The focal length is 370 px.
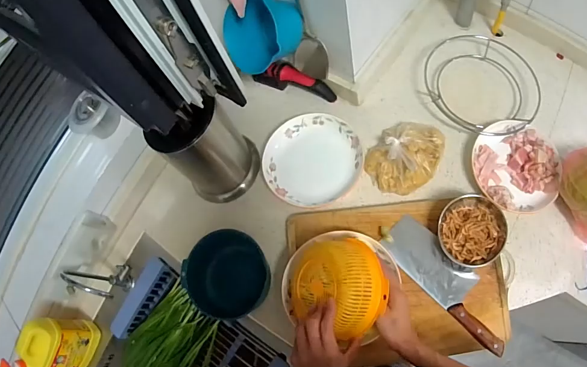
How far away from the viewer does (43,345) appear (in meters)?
0.553

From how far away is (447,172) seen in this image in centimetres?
68.6

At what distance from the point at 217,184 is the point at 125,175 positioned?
21.6 cm

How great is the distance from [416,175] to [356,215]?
0.454ft

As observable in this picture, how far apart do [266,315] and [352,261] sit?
0.779 feet

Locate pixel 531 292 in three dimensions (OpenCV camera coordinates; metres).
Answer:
(0.443, 0.205, 0.570)

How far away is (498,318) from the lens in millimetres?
551

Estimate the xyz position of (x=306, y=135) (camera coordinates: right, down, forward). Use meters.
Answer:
(0.026, -0.098, 0.758)

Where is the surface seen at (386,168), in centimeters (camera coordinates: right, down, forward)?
(17.5, -2.9, 69.1)

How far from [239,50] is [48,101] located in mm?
422

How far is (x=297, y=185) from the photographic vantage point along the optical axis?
733 mm

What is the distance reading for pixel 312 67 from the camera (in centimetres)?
120.8

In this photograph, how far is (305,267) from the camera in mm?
577

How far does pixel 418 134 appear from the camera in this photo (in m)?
0.695

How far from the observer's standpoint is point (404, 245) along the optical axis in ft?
2.116

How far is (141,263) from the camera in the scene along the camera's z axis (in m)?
0.776

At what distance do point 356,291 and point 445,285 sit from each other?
0.201m
